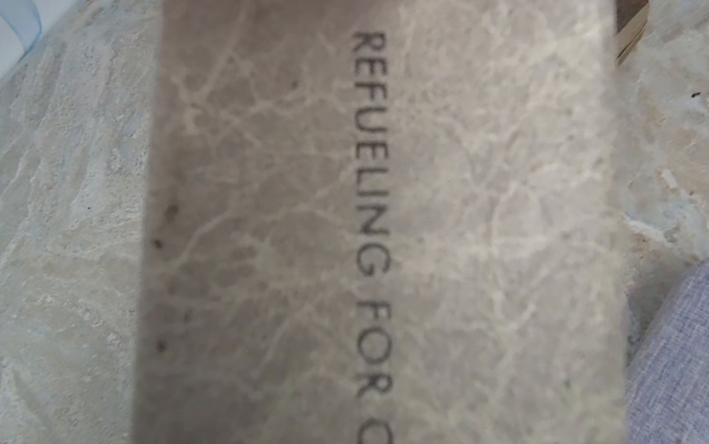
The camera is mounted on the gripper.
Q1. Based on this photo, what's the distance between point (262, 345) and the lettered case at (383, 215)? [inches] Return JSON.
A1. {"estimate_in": 0.9}

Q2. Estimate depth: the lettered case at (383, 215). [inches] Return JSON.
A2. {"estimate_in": 2.8}

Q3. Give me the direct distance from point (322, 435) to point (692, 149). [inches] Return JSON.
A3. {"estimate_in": 11.2}

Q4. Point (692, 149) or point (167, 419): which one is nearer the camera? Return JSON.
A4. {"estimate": "point (167, 419)"}

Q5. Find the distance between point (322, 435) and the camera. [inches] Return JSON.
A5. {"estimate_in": 2.8}

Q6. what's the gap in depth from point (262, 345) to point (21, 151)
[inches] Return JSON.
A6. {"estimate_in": 13.6}

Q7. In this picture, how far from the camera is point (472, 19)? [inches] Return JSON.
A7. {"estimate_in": 2.7}

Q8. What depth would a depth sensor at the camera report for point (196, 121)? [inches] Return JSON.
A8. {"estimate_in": 2.8}

